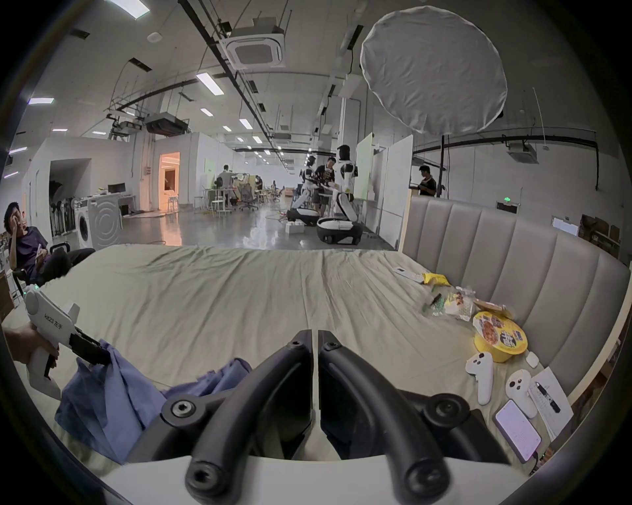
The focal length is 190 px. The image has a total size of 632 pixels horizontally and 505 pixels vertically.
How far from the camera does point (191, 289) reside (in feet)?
1.653

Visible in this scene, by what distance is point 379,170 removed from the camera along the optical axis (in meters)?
3.425

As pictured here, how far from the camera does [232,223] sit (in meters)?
4.072

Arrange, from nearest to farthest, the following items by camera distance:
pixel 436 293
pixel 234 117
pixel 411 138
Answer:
1. pixel 436 293
2. pixel 411 138
3. pixel 234 117

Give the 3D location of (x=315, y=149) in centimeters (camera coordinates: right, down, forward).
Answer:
(-3.5, -405.7, 660.0)

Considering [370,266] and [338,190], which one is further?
[338,190]

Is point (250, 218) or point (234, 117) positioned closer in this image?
point (250, 218)

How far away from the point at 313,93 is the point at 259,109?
228.0cm

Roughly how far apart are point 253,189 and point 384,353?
6.638m

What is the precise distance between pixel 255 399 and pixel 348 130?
642.8cm

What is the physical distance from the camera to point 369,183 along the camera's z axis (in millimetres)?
3659

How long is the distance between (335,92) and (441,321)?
281.62 inches

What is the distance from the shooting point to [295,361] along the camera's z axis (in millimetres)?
77

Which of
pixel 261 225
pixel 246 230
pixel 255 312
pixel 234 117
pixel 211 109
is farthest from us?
pixel 234 117

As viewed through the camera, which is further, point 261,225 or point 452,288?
point 261,225

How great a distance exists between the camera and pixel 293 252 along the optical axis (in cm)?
91.6

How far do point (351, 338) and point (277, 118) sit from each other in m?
8.168

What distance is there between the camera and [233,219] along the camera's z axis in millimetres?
4448

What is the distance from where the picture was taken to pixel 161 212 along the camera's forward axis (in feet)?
15.569

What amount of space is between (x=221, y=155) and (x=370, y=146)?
5.615 meters

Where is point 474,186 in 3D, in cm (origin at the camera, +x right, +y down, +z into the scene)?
(569.5, -236.9, 484.7)

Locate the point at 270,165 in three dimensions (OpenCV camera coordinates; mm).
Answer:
(-1731, -3250, 6375)

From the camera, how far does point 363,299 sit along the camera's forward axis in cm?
55.4
